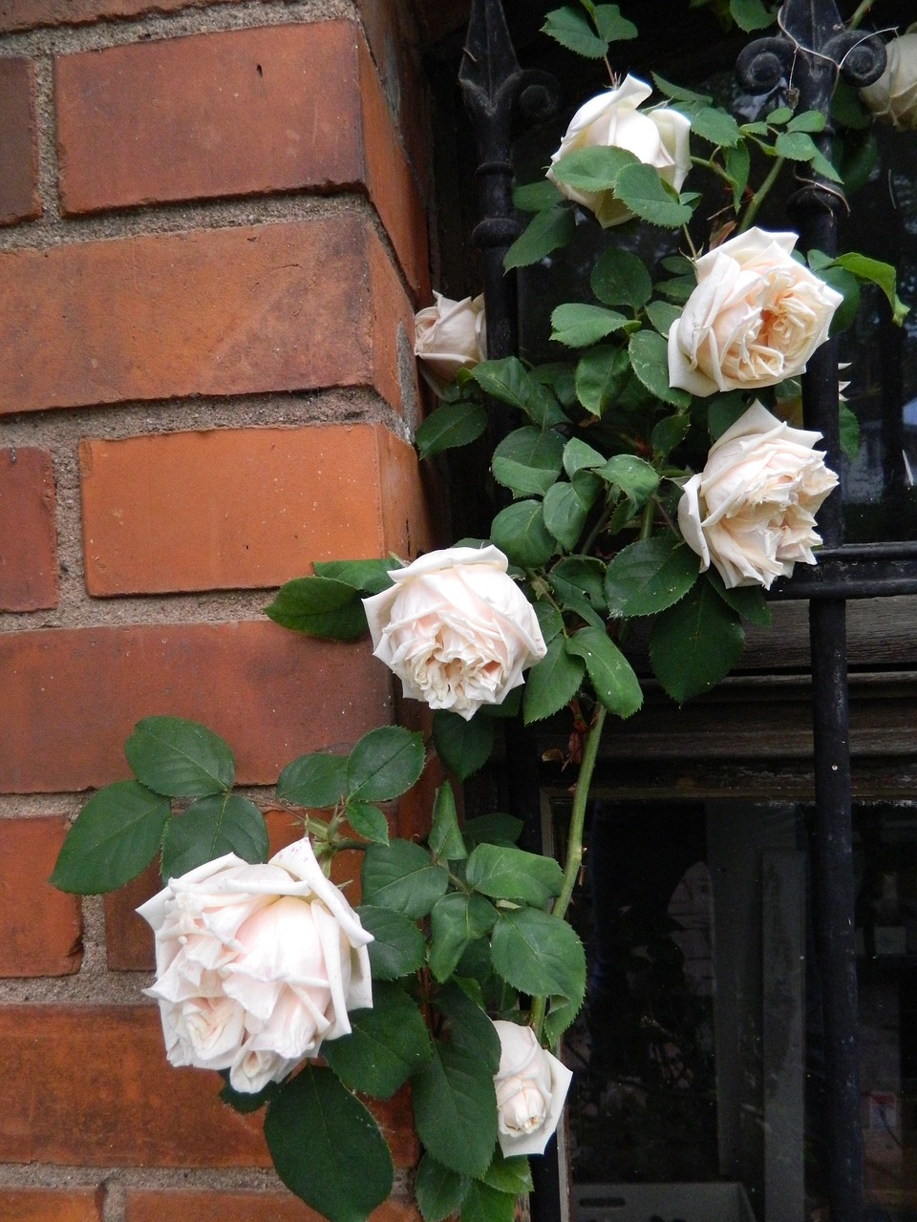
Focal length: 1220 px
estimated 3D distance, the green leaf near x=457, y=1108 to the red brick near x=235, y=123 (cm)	34.9
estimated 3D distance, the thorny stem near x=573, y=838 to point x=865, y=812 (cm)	19.3
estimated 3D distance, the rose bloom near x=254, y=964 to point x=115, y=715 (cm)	12.6
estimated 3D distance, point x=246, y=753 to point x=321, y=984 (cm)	10.6
